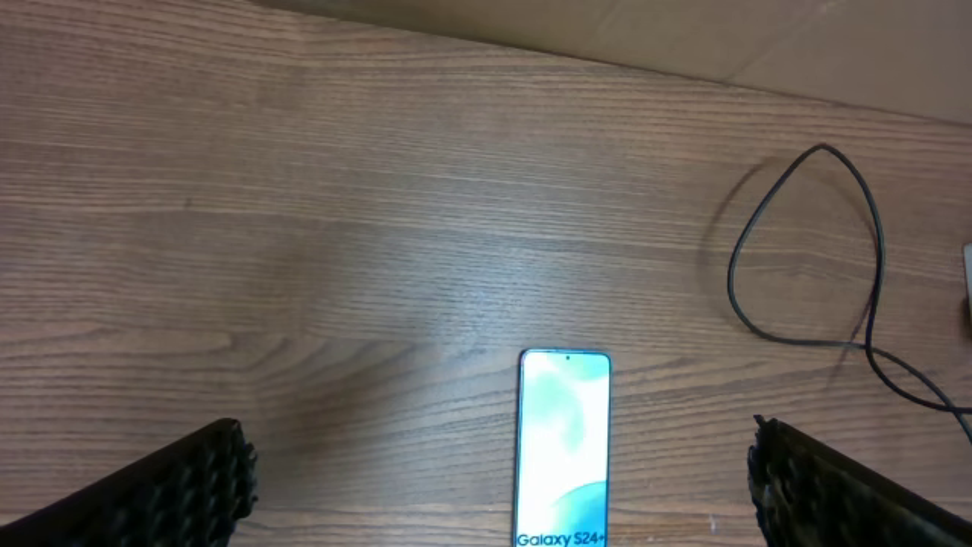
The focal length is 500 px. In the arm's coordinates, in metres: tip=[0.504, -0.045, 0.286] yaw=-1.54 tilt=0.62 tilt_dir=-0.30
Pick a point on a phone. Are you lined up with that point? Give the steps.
Phone: pixel (565, 374)
Where the gripper would land, going straight down: (400, 364)
Offset right in the picture ≈ 0.129 m
Offset up in the picture ≈ -0.008 m
Picture right, in the arm's axes = (cos(yaw), sin(yaw)) = (cos(-1.54), sin(-1.54)) = (0.031, -1.000)
Picture up, in the arm's axes = (-sin(yaw), cos(yaw)) = (1.000, 0.031)
Move = offset right × picture right + offset up × picture up = 0.129 × (0.031, -1.000) + (-0.008) × (1.000, 0.031) = (-0.004, -0.129) m
New position = tip + move = (0.504, -0.045) + (-0.004, -0.129) = (0.500, -0.174) m
Distance to move = √((-0.004)² + (-0.129)²) = 0.129 m
Lined up (within 0.02 m)? 0.129 ≥ 0.02, so no
